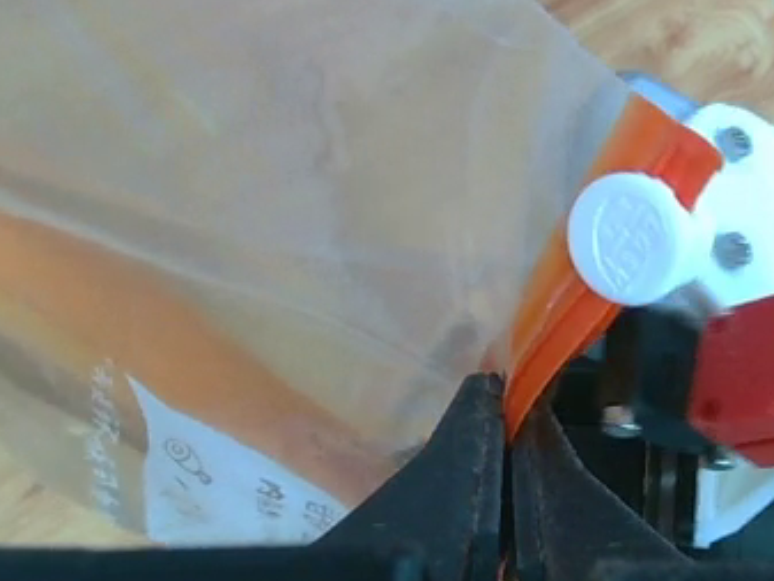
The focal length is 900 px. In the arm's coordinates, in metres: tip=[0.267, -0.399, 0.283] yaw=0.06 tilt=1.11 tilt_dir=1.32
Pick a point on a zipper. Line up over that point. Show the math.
Zipper: at (566, 285)
Where the gripper would land: (174, 411)
Offset right in the image: about -0.006 m (measured in the arm's xy plane; from this camera angle, the point appears right of the landing spot)
Offset up in the image: about 0.016 m
Image right, in the arm's axes = (cos(yaw), sin(yaw)) = (cos(0.06), sin(0.06)) = (0.998, 0.060)
Image up, in the arm's axes = (-sin(yaw), cos(yaw)) = (-0.060, 0.998)
Move = offset right * image right + offset up * image up = -0.006 * (0.998, 0.060) + 0.016 * (-0.060, 0.998) = (-0.007, 0.016) m
Goal = tip + move = (0.267, -0.399) + (-0.007, 0.016) = (0.260, -0.383) m
Distance to move = sqrt((-0.007)^2 + 0.016^2) = 0.017 m
Already lined up (within 0.02 m)? 0.017 < 0.02, so yes
